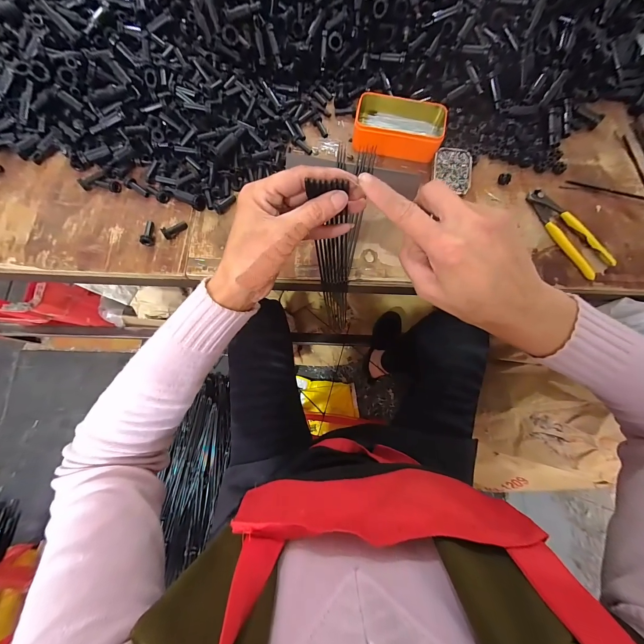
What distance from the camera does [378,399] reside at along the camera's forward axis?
1.095m

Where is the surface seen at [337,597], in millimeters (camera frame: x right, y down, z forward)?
(10, 179, 191)

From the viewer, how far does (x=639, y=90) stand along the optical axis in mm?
500

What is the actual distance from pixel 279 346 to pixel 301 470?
203mm

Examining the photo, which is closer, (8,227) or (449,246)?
(449,246)

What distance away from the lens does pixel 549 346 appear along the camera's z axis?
0.222 metres

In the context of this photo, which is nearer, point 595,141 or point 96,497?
point 96,497

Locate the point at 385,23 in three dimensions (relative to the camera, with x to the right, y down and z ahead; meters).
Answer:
(0.109, -0.507, 0.491)

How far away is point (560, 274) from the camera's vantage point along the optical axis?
17.55 inches

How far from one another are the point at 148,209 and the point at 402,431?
57.5 cm

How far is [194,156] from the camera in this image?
460 mm

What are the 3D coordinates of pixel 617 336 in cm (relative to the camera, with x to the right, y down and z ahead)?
(22.9, 1.1, 22.4)

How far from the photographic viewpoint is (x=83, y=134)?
1.502 ft

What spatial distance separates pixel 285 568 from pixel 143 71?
64.6 cm

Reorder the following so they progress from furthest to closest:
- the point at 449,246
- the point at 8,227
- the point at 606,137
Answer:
1. the point at 606,137
2. the point at 8,227
3. the point at 449,246

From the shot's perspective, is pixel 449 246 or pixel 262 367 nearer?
pixel 449 246

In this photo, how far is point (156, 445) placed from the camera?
310mm

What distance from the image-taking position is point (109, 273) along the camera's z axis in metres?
0.433

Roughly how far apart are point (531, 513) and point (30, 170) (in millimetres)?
1445

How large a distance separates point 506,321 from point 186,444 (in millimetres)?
1056

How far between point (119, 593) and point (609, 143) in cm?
85.9

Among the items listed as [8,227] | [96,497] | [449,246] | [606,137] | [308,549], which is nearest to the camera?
[449,246]

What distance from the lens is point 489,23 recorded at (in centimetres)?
47.8
